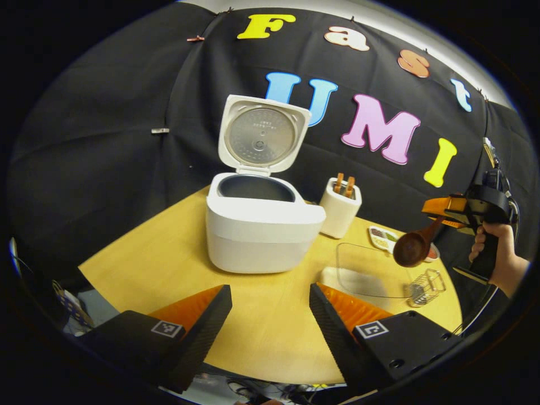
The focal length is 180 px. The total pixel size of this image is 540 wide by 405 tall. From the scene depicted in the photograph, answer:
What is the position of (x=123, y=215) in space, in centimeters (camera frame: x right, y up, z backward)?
(-75.6, -7.3, -70.1)

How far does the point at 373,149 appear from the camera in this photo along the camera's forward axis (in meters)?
0.696

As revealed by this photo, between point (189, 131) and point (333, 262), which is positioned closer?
point (333, 262)

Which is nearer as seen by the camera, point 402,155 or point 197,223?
point 197,223

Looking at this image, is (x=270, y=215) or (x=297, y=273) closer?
(x=270, y=215)

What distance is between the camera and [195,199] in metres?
0.630

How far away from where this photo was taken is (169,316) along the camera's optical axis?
79 mm

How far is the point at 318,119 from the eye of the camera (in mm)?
703

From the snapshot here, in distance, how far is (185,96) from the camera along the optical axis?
0.702m

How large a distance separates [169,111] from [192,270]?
0.870m

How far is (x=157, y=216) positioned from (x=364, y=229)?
2.590 ft

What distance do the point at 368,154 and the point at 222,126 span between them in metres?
0.644

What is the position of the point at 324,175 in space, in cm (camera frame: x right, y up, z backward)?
(25.4, 14.5, -80.8)

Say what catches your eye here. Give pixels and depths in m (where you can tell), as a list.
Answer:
- wire chopstick holder [426,287]
- dark wooden spoon [410,248]
- white rice cooker [262,230]: 0.291 m
- yellow table [155,264]: 0.337 m

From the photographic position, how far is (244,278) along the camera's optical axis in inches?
14.77

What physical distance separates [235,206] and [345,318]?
0.246m

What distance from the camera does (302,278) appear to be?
16.05 inches

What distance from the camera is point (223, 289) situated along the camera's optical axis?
13.3 centimetres
